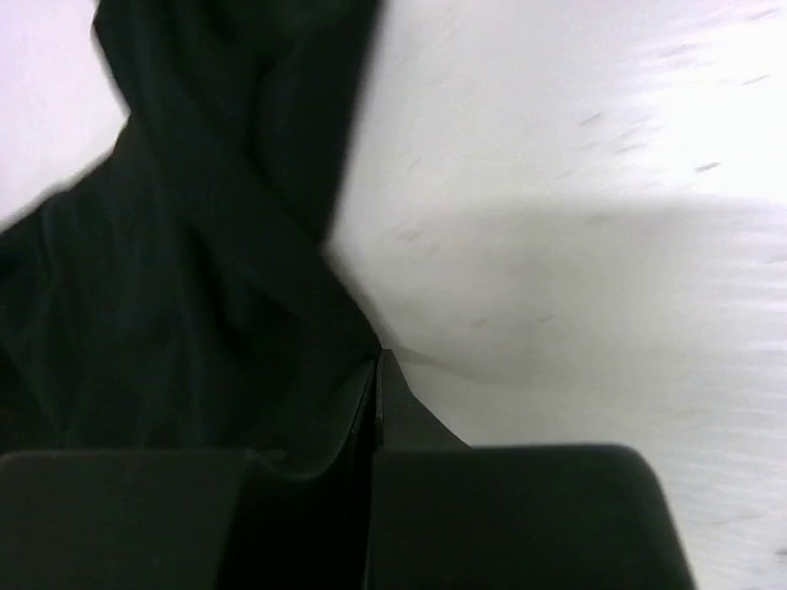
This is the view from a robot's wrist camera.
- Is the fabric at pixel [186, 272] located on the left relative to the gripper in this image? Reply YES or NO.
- YES
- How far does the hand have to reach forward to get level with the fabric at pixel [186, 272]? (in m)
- 0.043 metres
